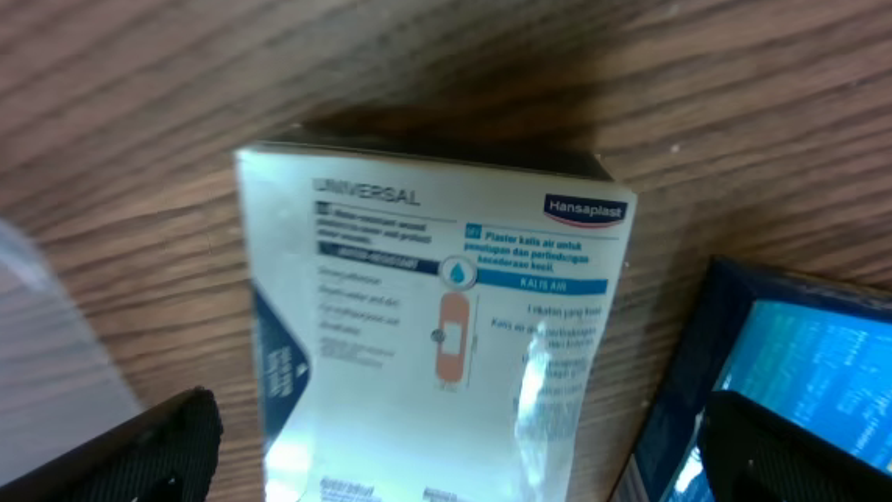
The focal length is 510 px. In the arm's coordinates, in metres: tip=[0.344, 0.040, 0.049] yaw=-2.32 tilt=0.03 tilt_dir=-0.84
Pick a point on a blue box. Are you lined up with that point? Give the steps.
Blue box: at (828, 349)
Spot straight below the gripper: (451, 354)
Offset right in the picture ≈ 0.092 m
Offset up in the picture ≈ -0.005 m
Picture right, in the arm's axes = (cos(yaw), sin(yaw)) = (cos(-2.32), sin(-2.32)) = (-0.681, -0.732)
Picture up, in the arm's axes = (-sin(yaw), cos(yaw)) = (0.732, -0.681)
Move = offset right * picture right + offset up * picture up = 0.092 * (-0.681, -0.732) + (-0.005) * (0.732, -0.681) = (-0.066, -0.064) m
Target = tip + move = (0.344, 0.040) + (-0.066, -0.064) = (0.278, -0.024) m
Length of the move = sqrt((-0.066)^2 + (-0.064)^2) = 0.092 m
Lined up (within 0.02 m)? 0.092 >= 0.02, so no
